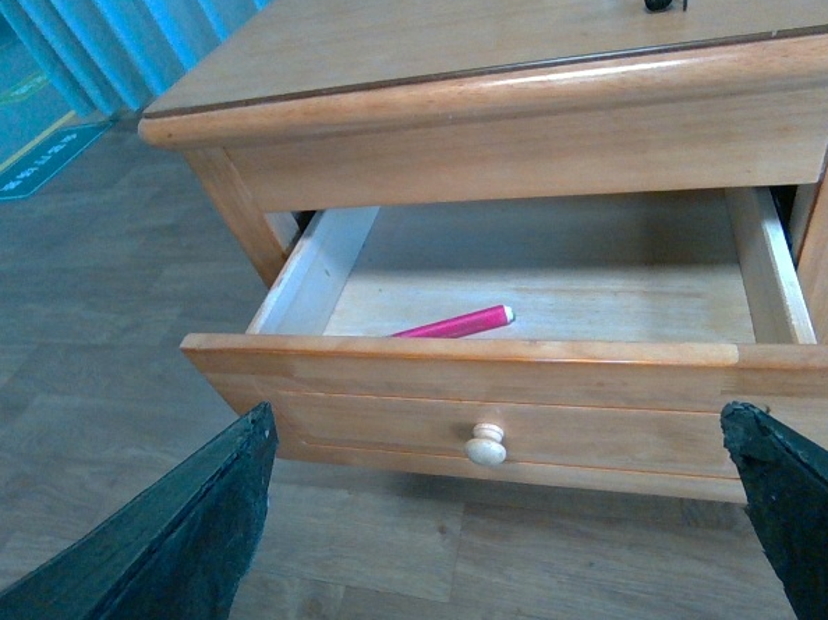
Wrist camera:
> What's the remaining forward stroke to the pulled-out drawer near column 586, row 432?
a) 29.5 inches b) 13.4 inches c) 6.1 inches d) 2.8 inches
c) 6.1 inches
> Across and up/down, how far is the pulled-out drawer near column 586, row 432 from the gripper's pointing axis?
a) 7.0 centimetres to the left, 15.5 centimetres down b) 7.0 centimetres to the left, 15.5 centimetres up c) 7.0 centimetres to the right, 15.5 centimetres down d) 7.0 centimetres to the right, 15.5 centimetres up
c) 7.0 centimetres to the right, 15.5 centimetres down
